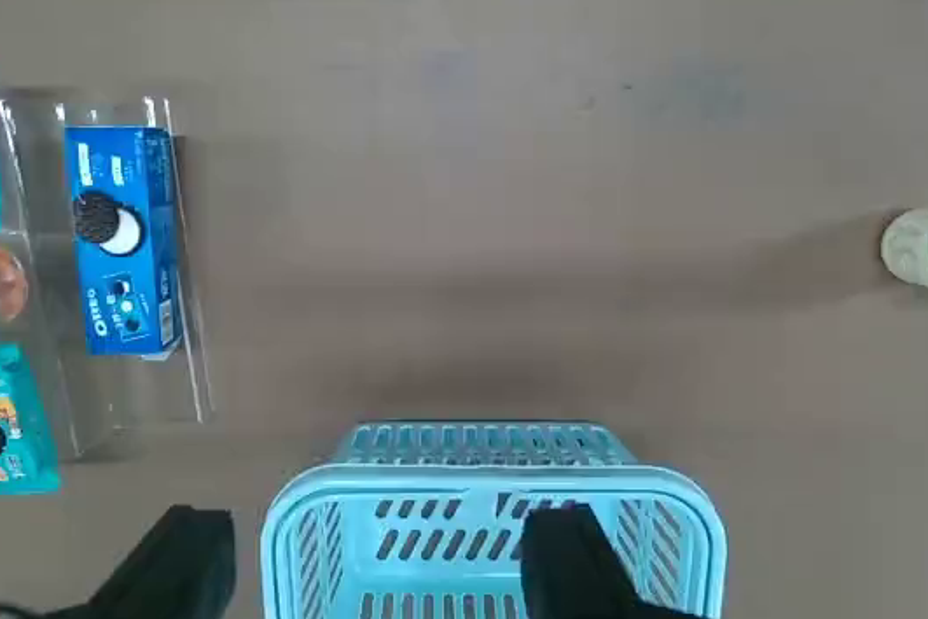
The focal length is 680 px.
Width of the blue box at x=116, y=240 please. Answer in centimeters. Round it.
I'd estimate 8cm.
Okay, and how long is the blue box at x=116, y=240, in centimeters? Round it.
It comes to about 17cm.
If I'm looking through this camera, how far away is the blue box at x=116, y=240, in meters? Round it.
It's roughly 0.52m from the lens.
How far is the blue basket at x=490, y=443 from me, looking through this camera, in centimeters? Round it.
About 58cm.
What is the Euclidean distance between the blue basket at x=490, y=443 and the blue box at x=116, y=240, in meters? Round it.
I'd say 0.34m.
